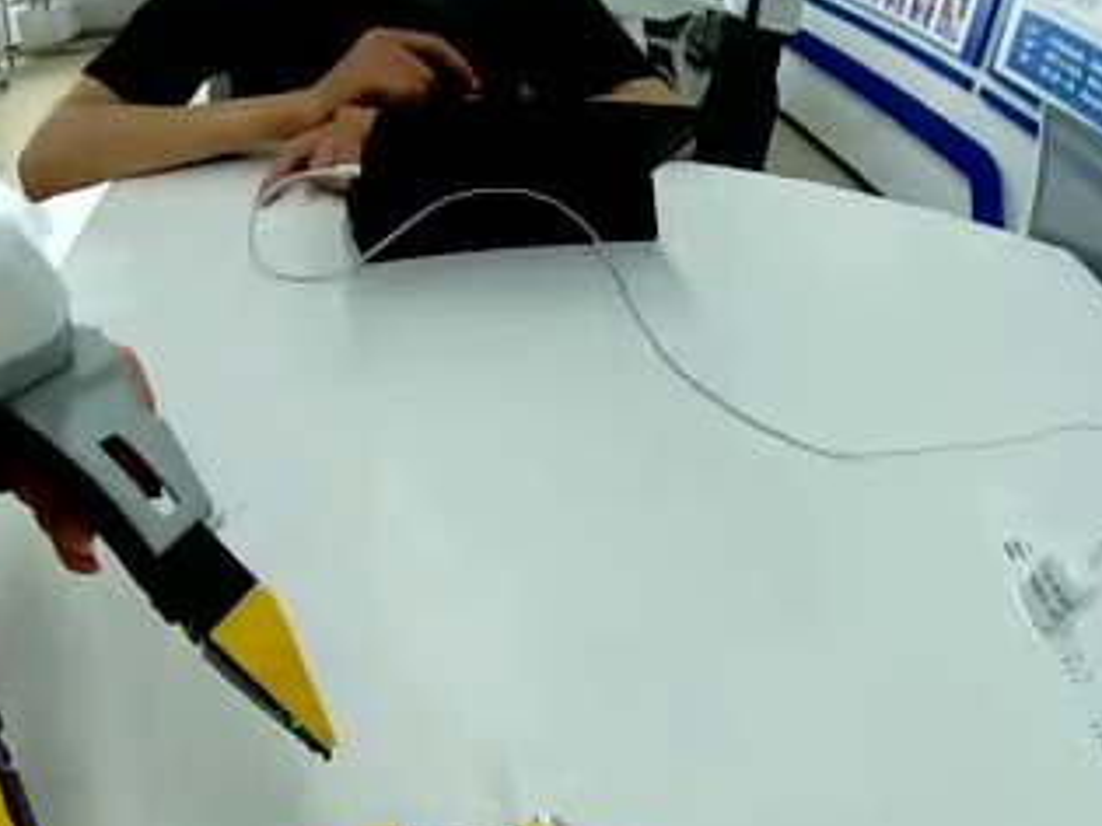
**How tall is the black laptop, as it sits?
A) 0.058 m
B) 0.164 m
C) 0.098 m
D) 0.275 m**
C

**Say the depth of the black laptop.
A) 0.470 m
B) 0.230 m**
A

